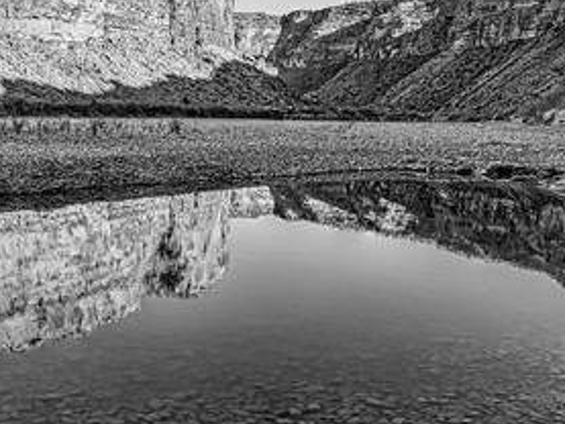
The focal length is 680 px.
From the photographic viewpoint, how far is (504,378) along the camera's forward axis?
337 inches

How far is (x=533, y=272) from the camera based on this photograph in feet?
49.1

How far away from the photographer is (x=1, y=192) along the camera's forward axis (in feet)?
69.9

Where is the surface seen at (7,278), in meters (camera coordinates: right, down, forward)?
(-5.04, 1.20, 11.75)

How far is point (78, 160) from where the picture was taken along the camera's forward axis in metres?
30.2

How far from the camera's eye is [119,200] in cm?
2181

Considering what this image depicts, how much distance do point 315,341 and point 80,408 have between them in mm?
3968

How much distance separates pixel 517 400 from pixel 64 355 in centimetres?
550

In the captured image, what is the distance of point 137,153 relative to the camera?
3506cm

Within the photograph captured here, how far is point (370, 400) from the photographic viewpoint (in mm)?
7617

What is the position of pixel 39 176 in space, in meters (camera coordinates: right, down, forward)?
(-9.16, -1.29, 24.81)

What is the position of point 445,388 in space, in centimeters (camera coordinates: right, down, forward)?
(186, 211, 809)

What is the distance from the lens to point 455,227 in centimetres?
2077

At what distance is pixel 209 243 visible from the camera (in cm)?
1707
